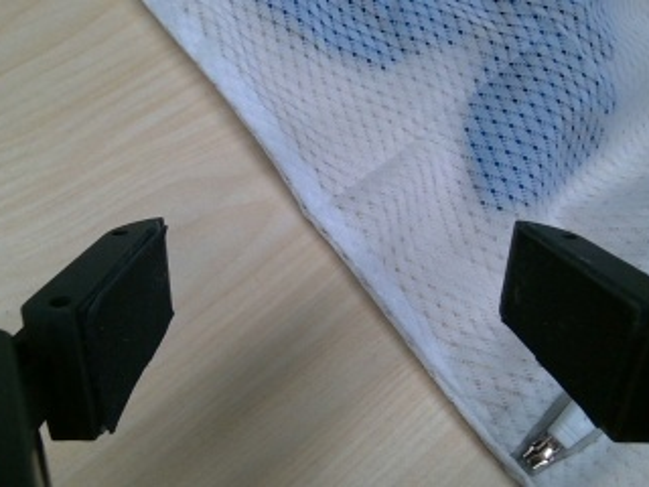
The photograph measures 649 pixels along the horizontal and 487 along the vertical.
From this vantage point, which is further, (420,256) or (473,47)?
(473,47)

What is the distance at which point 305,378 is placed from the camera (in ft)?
0.504

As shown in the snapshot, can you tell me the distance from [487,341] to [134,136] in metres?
0.158

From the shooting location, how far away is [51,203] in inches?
6.19

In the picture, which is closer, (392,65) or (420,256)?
(420,256)

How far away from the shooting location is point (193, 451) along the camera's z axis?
139mm

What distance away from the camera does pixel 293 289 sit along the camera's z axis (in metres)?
0.164

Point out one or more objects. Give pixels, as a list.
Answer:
- mesh laundry bag (528,153)

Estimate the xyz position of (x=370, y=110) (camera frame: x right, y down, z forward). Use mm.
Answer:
(20, -59, 195)

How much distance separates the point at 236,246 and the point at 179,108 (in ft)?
0.213

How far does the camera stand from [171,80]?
184 mm

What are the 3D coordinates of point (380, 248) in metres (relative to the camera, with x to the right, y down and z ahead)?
(0.021, 0.002, 0.171)

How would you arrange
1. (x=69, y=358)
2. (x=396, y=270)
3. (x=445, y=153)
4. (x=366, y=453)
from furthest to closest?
(x=445, y=153)
(x=396, y=270)
(x=366, y=453)
(x=69, y=358)

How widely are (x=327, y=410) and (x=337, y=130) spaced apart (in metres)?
0.112

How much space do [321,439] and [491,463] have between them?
61mm

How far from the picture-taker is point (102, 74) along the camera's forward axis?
179 millimetres

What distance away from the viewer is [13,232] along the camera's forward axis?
0.496 feet

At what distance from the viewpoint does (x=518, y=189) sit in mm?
186
